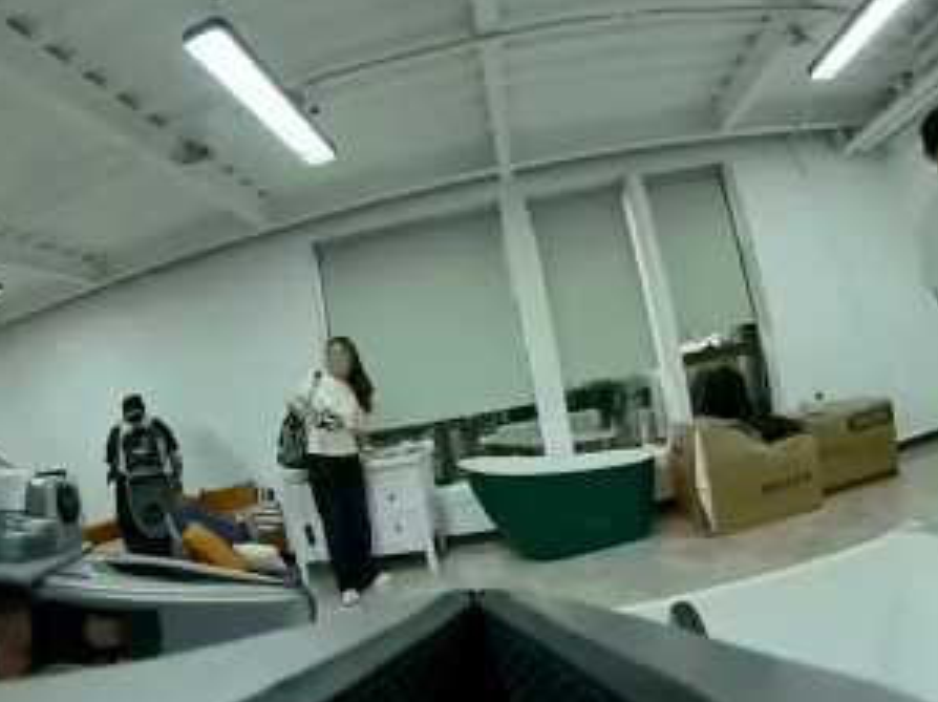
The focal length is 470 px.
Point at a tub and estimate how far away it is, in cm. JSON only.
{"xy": [565, 508], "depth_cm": 268.4}
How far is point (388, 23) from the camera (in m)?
1.912
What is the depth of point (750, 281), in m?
3.326
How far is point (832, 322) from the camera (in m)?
3.112
